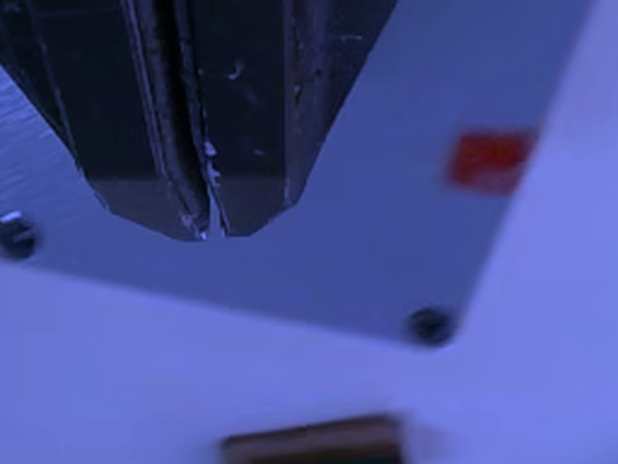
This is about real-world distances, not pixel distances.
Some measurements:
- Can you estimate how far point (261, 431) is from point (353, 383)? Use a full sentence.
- The real-world distance between point (353, 383) and point (261, 431) is approximately 2.7 centimetres.
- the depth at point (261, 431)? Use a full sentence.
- In this image, the depth of point (261, 431) is roughly 23.3 centimetres.
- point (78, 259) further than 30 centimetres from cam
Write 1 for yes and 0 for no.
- 0
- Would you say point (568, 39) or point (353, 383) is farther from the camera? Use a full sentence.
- Between point (568, 39) and point (353, 383), the greater distance from the camera belongs to point (353, 383).
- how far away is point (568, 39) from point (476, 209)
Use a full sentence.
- The distance separating point (476, 209) and point (568, 39) is roughly 2.5 centimetres.
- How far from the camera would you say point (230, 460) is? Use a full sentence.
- Along the camera's viewing axis, point (230, 460) is 23.3 centimetres out.
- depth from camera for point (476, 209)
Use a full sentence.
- The range from the camera to point (476, 209) is 13.1 centimetres.
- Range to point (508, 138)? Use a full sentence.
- The camera sees point (508, 138) at a depth of 12.6 centimetres.
